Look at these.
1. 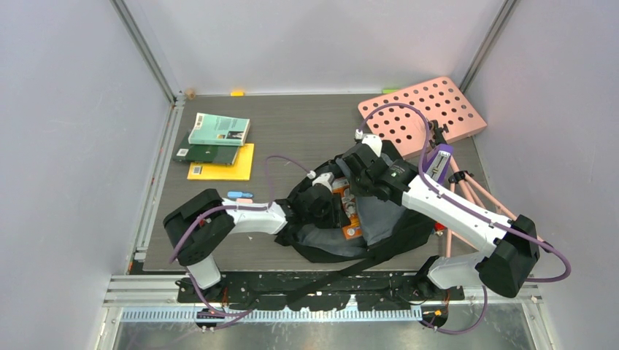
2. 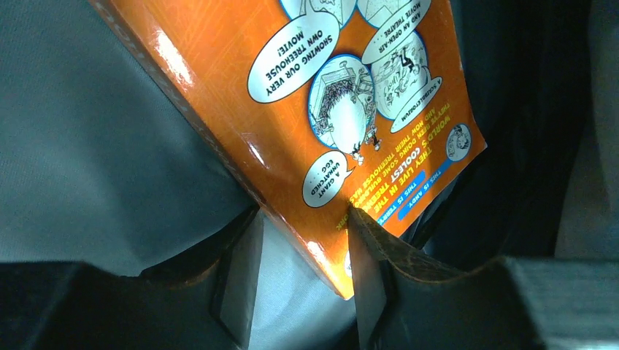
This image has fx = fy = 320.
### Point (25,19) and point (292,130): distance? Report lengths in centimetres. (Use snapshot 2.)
8.2

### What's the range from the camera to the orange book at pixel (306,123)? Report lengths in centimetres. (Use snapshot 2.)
12.0

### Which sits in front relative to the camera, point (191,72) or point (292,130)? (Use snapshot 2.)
point (191,72)

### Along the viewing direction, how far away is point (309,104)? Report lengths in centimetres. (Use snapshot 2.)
11.9

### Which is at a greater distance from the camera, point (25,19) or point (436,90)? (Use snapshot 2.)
point (436,90)

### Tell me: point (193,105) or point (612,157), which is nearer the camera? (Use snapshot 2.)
point (193,105)

